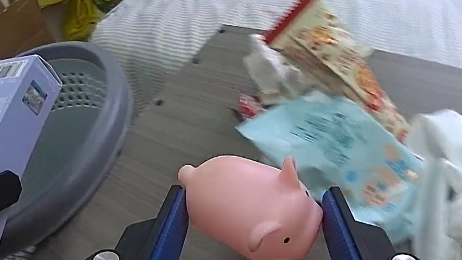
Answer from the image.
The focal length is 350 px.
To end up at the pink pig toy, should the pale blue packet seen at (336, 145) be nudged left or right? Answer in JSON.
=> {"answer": "left"}
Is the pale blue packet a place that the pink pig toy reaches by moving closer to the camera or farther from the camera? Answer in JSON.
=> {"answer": "farther"}
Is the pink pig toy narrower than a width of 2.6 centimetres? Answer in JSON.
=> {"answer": false}
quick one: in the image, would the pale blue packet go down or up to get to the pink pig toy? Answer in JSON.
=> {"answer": "down"}
